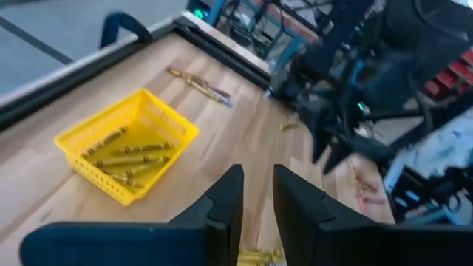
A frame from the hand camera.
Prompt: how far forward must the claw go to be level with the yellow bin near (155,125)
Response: approx. 27.5 cm

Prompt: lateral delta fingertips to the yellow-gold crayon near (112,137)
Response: 19.2 cm left

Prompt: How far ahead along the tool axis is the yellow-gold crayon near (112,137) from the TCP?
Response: approx. 22.5 cm

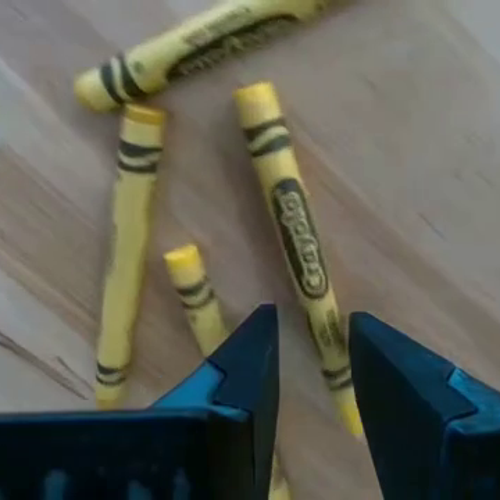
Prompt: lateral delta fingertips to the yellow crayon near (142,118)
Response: 4.0 cm left

